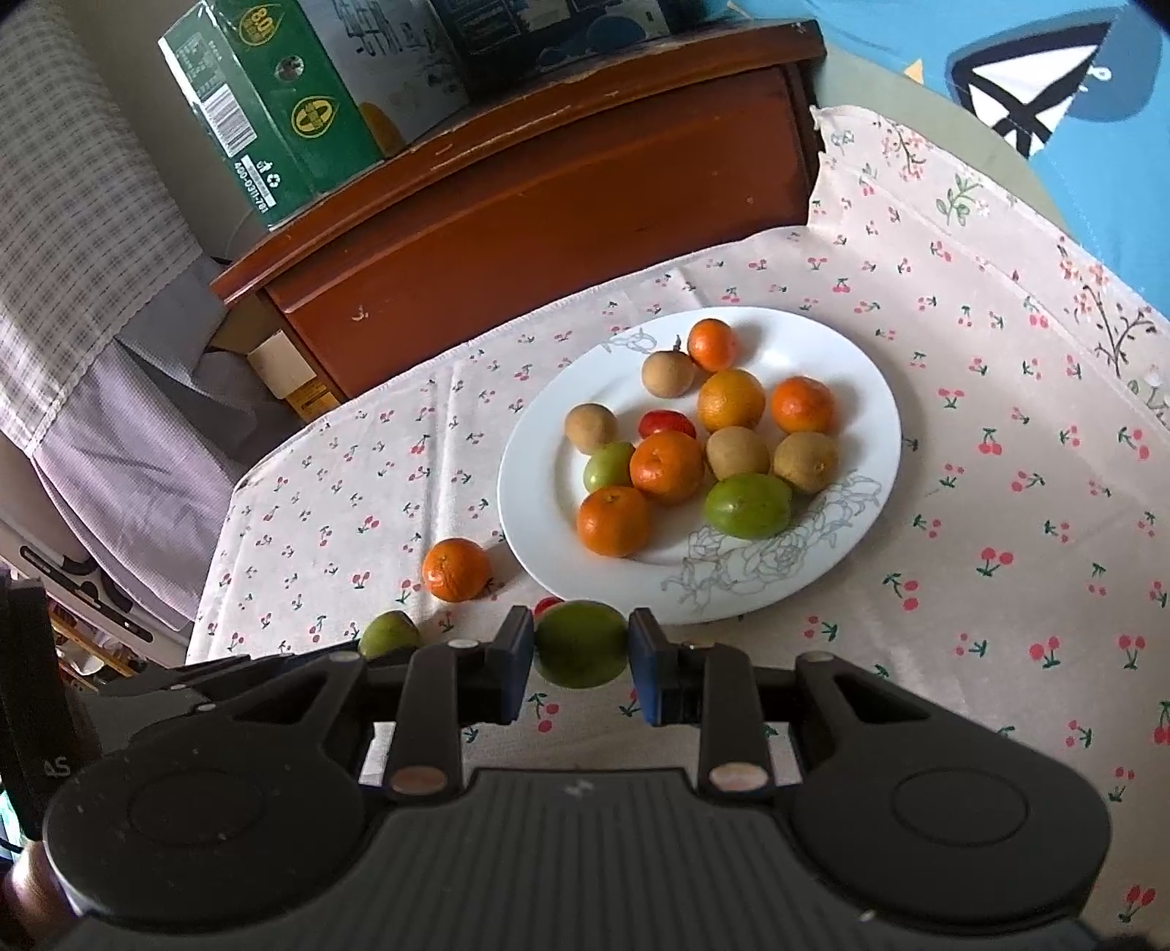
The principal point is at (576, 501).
Estimate where the mandarin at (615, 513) is relative to the camera in 3D, returning x, y, z in centimeters with axes x right, y down, z forward.
(1.6, 0.9, 22.6)

